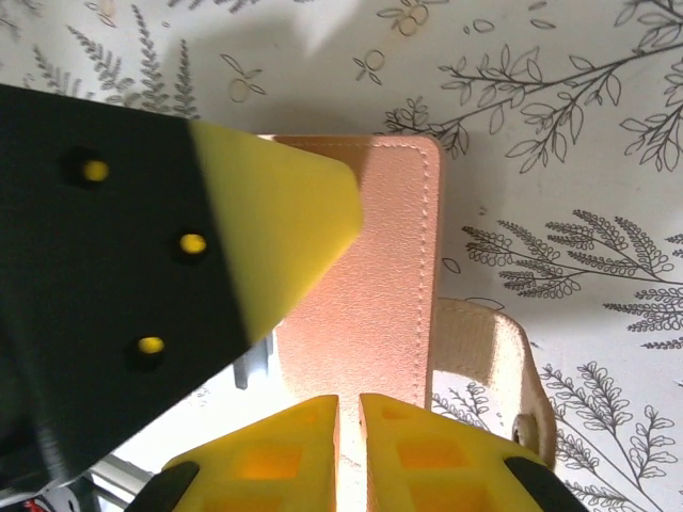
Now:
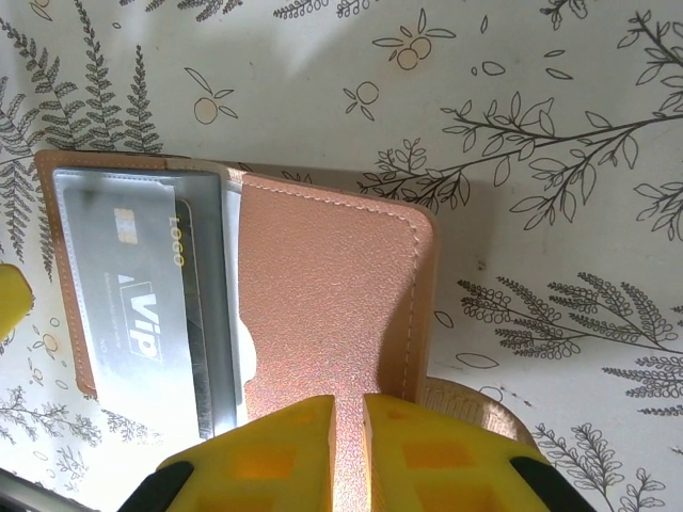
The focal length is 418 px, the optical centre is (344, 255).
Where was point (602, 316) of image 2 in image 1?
[599, 251]
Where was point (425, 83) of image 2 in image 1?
[424, 46]
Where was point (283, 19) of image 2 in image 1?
[302, 4]
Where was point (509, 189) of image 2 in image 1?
[504, 136]
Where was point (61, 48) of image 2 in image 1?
[122, 49]
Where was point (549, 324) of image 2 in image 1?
[549, 263]
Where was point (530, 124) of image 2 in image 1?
[520, 73]
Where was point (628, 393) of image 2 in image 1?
[629, 328]
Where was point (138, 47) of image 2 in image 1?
[182, 41]
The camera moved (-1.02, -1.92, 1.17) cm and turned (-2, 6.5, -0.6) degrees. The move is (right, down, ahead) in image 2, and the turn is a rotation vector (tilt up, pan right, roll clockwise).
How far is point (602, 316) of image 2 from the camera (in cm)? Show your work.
Same point in image 1: (599, 251)
Lens distortion: small
Corrected for the turn = (599, 251) rotated by (2, -6.5, 0.6) degrees = (538, 239)
Disparity in y = 239 - 316 = -77 px
Pixels from centre = 239 - 255 = -16 px
Depth = (focal length * move down - pixels from centre * move ahead) / disparity = (418 * (-1.92) - (-16) * 1.17) / (-77) = (-802.56 - (-18.72)) / (-77) = -783.84 / (-77) = 10.2 cm
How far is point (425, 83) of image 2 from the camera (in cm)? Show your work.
Same point in image 1: (424, 46)
Lens distortion: small
Corrected for the turn = (424, 46) rotated by (2, -6.5, 0.6) degrees = (379, 31)
Disparity in y = 31 - 83 = -52 px
Pixels from centre = 31 - 255 = -224 px
Depth = (focal length * move down - pixels from centre * move ahead) / disparity = (418 * (-1.92) - (-224) * 1.17) / (-52) = (-802.56 - (-262.08)) / (-52) = -540.48 / (-52) = 10.4 cm
